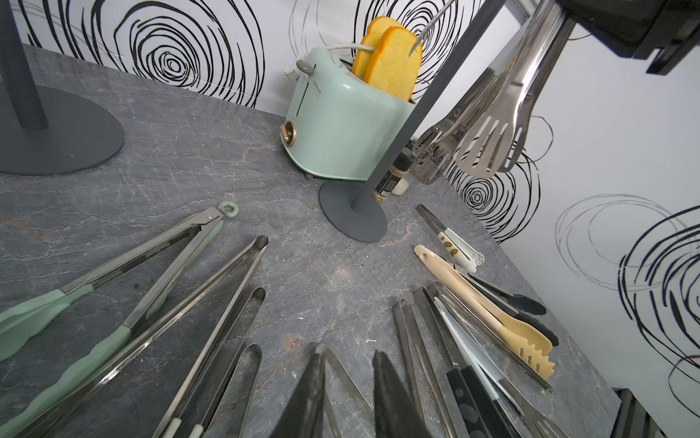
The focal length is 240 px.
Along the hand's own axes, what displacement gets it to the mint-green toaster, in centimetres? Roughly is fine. left: 0 centimetres, then up: 5 centimetres, then forward: 33 centimetres
